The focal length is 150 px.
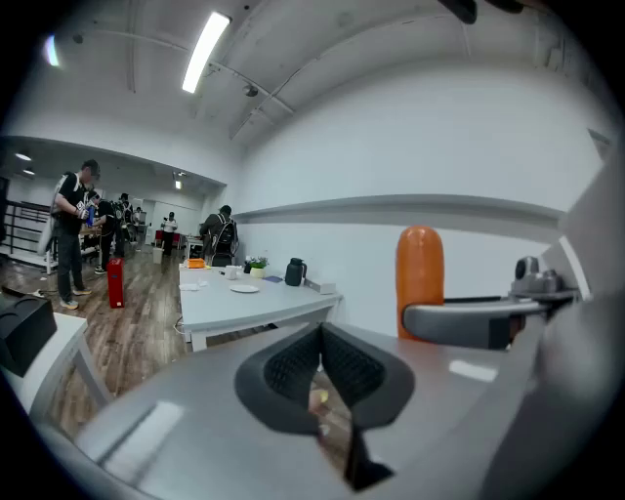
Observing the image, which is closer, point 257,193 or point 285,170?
point 285,170

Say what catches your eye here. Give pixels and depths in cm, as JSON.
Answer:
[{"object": "plate", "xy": [245, 287], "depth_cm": 83.9}]

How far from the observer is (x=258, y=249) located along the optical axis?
80.33 inches

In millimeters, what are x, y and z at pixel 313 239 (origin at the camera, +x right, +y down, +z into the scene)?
(-4, -94, 1382)

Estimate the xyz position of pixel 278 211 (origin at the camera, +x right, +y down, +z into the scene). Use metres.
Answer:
(-0.453, -0.487, 1.810)

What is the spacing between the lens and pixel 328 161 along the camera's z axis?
1197 mm

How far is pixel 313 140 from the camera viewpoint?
136.1 cm

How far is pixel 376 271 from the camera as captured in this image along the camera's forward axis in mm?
974

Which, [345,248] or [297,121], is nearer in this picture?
[345,248]

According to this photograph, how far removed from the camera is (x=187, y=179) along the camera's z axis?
370.4 centimetres

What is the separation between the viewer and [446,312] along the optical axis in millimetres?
77

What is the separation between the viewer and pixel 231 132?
7.839 feet

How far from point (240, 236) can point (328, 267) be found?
6.596 ft

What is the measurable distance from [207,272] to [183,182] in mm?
5125

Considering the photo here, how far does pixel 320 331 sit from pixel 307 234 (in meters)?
1.365

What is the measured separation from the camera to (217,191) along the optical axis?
327.4 centimetres

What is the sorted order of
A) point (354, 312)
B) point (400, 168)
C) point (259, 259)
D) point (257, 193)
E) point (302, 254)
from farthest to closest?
point (257, 193) > point (302, 254) > point (259, 259) > point (354, 312) > point (400, 168)

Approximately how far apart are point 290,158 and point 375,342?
6.294 feet
